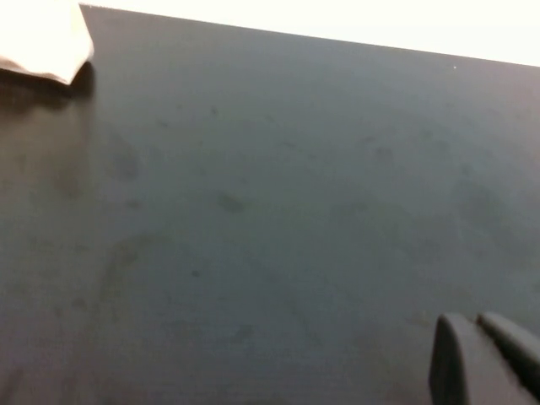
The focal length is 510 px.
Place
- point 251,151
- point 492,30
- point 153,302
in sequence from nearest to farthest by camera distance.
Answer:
point 153,302
point 251,151
point 492,30

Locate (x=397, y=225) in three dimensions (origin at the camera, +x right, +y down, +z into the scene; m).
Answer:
(0.099, 0.013, 0.374)

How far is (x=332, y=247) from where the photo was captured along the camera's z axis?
13.52 inches

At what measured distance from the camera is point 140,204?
1.104 ft

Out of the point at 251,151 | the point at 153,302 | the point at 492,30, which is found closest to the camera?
the point at 153,302

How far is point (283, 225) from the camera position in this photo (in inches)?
13.77

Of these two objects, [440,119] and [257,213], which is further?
[440,119]

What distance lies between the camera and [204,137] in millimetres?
404

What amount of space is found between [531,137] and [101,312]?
0.458 meters

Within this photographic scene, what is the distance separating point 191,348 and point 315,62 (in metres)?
0.366

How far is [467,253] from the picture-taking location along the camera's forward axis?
14.37 inches

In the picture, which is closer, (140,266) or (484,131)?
(140,266)

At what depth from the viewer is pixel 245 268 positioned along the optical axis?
1.031 ft

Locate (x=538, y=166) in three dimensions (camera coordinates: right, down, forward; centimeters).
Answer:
(25.8, -3.9, 48.0)

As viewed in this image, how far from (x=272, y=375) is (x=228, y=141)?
0.202 metres

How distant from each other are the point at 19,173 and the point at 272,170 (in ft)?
0.578

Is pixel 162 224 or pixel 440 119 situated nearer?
pixel 162 224

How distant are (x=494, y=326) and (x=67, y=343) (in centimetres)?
21.4

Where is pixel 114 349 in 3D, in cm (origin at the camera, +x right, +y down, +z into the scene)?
(-7.5, 7.2, 26.0)

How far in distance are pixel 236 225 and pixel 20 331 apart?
14.2 centimetres

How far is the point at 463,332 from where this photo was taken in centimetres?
10.3

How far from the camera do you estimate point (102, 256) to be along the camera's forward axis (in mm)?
300

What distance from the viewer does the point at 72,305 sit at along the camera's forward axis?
0.273m
